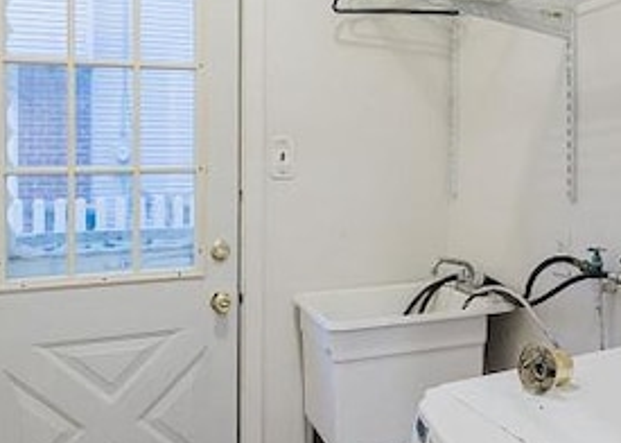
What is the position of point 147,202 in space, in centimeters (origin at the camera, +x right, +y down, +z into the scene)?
(-48, -5, 207)

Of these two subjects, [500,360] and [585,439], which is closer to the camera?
[585,439]

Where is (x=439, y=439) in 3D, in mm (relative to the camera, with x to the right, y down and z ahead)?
(154, 257, 766)

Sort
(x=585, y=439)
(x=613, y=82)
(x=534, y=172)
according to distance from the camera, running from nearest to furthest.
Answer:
(x=585, y=439)
(x=613, y=82)
(x=534, y=172)

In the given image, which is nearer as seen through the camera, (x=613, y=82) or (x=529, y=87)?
(x=613, y=82)

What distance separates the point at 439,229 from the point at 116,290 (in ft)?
3.59

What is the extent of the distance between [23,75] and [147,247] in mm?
582

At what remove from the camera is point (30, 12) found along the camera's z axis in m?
1.97

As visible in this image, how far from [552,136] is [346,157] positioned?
27.2 inches

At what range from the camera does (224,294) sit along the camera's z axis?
2.13m

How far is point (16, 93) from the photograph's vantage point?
1.97 m

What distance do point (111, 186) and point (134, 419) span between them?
71 centimetres

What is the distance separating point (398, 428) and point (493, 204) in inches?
30.1

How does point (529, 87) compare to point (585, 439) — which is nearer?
point (585, 439)

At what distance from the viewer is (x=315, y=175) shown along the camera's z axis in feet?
7.22

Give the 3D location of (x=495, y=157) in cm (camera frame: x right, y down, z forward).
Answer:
(60, -20, 209)

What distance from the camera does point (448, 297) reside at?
7.17ft

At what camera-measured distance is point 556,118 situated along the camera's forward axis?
1798 millimetres

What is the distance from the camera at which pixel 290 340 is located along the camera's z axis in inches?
85.9

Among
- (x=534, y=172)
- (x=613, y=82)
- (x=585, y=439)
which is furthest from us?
(x=534, y=172)

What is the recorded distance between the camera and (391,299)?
2.26 meters

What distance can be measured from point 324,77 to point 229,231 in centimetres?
59

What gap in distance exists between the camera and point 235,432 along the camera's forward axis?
216 centimetres
